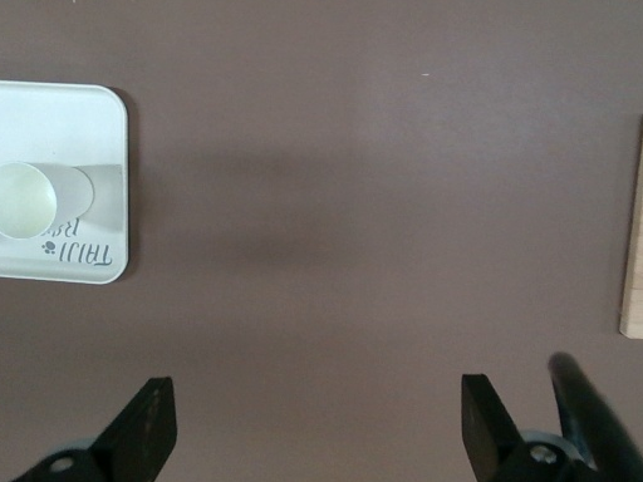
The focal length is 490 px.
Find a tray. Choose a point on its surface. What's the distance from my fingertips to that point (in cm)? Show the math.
Where the fingertips would meet: at (317, 382), depth ≈ 16.4 cm
Tray: at (72, 124), depth ≈ 53.4 cm
Ahead = object depth - fingertip depth = 53.4 - 16.4 = 37.0 cm
Right of the fingertips ≈ -29.6 cm
Down from the fingertips ≈ -14.9 cm
Straight-line distance = √(ahead² + right² + down²) = √(37.0² + (-29.6)² + (-14.9)²) = 49.7 cm
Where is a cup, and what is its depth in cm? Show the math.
Position in the image: (27, 200)
Edge pixels: (37, 163), (37, 235)
Span in the image = 235 - 163 = 72 px
Actual span ≈ 7.2 cm
Distance from the camera = focal length · actual span / span in the image = 490 · 7.2 / 72 = 49.0 cm
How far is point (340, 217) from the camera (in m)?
0.533
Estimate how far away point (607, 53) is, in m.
0.494
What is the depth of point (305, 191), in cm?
53.1
